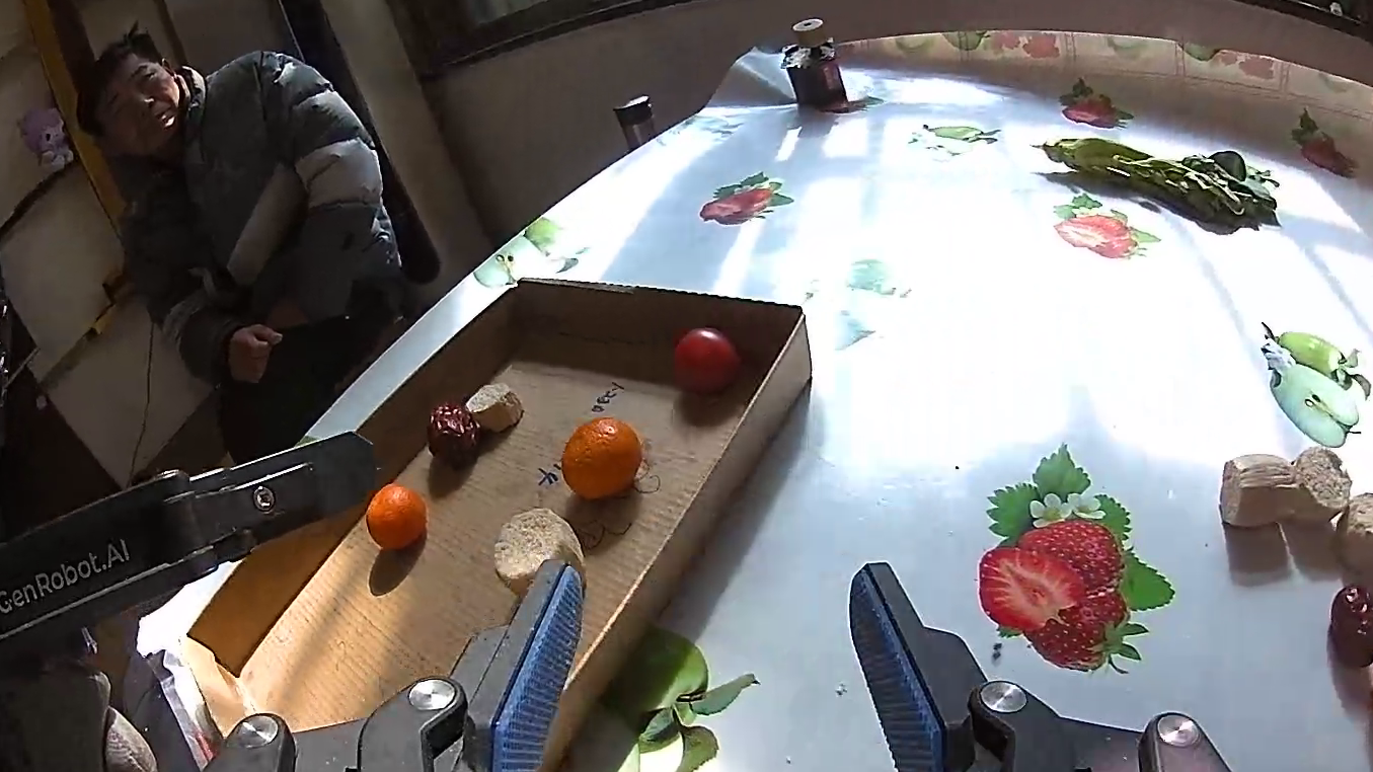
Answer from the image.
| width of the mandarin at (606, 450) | 32 millimetres. |
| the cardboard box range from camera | 250 millimetres. |
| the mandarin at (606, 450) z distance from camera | 250 millimetres. |
